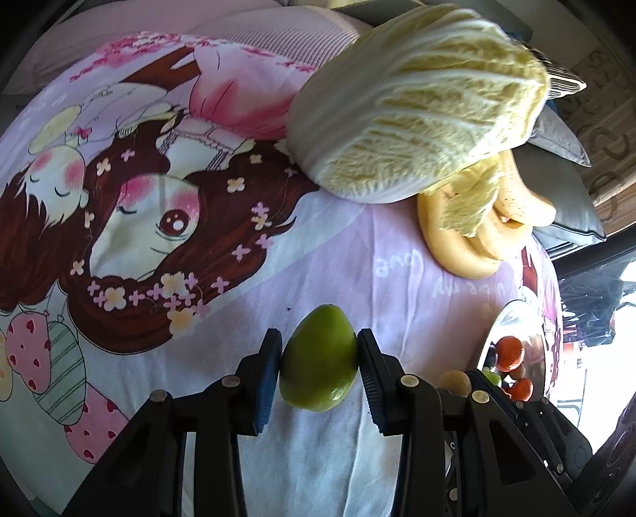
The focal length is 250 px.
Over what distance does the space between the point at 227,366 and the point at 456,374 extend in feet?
0.471

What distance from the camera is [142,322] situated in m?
0.112

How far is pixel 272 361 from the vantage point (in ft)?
0.317

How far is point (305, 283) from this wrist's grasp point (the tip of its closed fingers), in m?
0.037

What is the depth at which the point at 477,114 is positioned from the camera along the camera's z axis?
70 mm

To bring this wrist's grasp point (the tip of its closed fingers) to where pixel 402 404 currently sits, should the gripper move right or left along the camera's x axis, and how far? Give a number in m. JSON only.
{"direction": "right", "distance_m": 0.029}

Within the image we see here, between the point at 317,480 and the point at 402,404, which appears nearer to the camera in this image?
the point at 402,404

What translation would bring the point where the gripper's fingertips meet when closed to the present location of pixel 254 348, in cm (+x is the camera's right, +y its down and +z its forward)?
(-3.6, 0.8, 0.2)

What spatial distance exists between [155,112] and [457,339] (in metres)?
0.331

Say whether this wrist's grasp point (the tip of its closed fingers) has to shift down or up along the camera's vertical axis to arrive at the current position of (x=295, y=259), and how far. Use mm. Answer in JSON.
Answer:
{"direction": "up", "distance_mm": 44}

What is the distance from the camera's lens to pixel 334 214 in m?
0.175

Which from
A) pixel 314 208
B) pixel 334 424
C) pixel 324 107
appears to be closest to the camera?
pixel 324 107

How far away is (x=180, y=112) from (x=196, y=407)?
20.8 centimetres

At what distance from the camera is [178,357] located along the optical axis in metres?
0.115

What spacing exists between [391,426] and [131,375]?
13.5cm

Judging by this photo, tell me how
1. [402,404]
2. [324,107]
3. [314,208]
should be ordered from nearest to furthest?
1. [402,404]
2. [324,107]
3. [314,208]

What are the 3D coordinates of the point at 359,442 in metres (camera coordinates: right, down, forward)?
(0.029, 0.116, 0.137)

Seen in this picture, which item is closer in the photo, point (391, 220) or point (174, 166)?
point (174, 166)

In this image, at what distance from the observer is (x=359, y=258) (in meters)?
0.171

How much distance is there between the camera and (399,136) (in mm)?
98

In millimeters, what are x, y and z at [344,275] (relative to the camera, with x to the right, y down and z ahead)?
(18, 1, 164)

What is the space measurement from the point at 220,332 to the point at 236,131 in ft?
0.497

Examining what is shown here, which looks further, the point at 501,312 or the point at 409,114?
the point at 501,312

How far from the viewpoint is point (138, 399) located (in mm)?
98

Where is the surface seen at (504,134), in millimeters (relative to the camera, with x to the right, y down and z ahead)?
(89, -66, 75)

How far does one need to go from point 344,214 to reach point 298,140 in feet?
0.216

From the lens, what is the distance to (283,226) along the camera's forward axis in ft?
0.519
